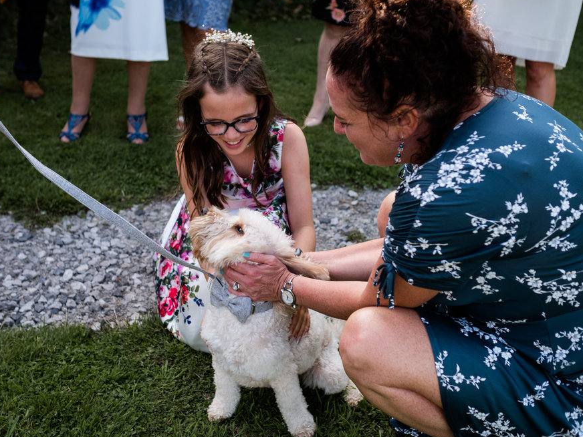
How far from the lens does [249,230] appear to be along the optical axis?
2.03 metres

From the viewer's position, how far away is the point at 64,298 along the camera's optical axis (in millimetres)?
3013

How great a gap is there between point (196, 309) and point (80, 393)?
2.10ft

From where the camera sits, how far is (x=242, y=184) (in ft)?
9.30

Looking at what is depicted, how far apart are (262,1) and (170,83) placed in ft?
16.9

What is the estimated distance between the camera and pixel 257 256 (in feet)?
6.59

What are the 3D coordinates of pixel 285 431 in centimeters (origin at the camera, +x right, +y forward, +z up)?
(-2, 227, -92)

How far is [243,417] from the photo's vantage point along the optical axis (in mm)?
2333

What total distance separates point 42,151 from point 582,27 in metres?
10.2

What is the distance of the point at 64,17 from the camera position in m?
8.71

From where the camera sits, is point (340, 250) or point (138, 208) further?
point (138, 208)

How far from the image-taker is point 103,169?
4396 mm

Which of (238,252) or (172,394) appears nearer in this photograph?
(238,252)

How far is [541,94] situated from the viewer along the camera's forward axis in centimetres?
419

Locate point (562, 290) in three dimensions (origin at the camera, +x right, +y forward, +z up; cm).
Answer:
(80, 156, -21)

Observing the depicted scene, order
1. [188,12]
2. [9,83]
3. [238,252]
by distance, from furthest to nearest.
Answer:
[9,83], [188,12], [238,252]

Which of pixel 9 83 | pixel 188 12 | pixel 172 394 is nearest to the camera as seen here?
pixel 172 394

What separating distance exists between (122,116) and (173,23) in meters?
4.62

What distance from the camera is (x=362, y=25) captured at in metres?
1.61

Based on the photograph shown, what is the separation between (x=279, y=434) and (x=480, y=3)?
3.47 meters

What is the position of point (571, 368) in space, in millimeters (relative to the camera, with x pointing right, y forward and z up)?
(864, 1629, -464)

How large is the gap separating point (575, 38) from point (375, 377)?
9.76 metres

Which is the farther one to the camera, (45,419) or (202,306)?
(202,306)
